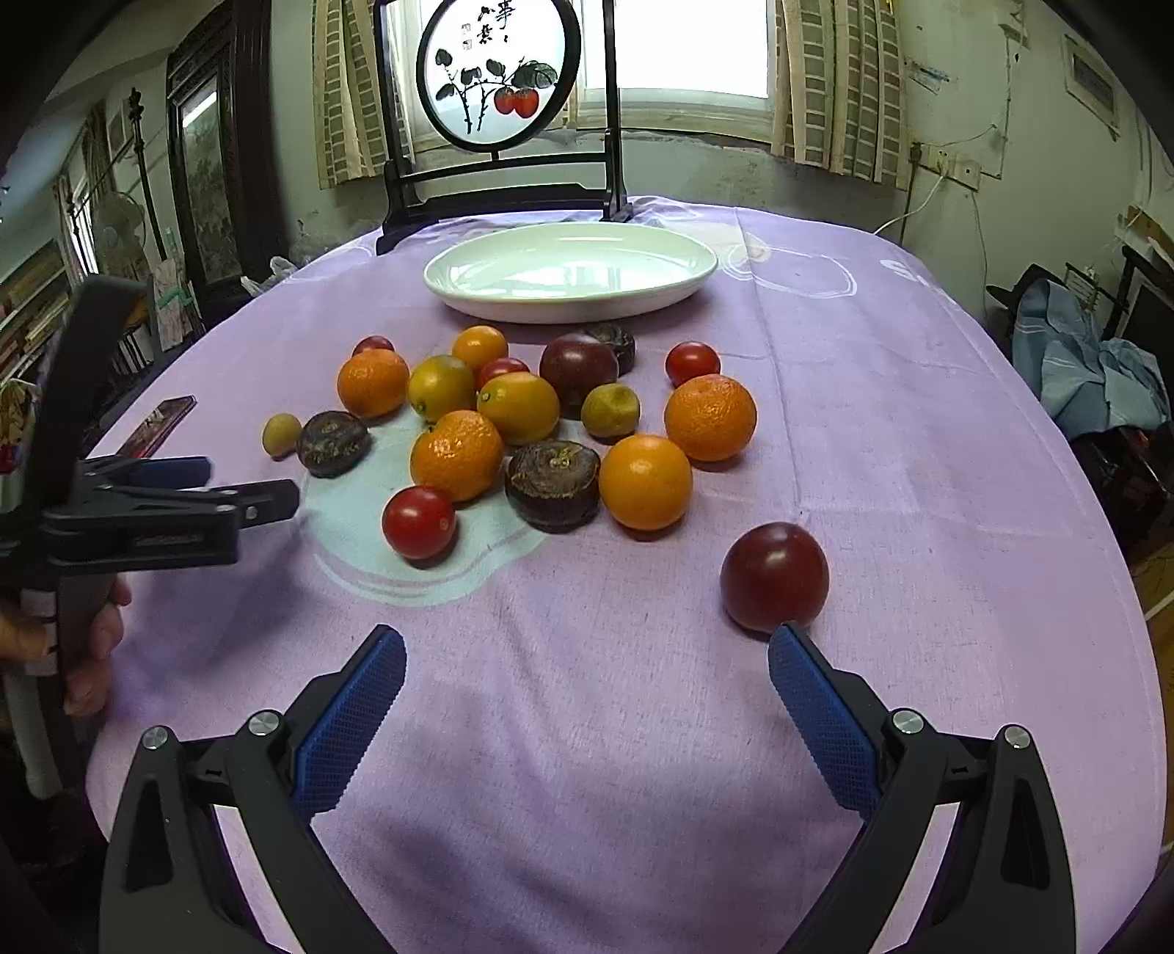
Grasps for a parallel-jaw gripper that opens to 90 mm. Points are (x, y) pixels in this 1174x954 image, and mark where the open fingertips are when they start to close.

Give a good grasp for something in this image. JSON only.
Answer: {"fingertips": [[395, 475], [495, 514]]}

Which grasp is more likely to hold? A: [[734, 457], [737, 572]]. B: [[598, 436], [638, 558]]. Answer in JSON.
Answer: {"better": "B", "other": "misses"}

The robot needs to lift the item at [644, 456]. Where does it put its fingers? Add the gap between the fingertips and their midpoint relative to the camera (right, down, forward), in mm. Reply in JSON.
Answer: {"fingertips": [[573, 437], [627, 551]], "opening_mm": 69, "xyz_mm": [3, -5, 188]}

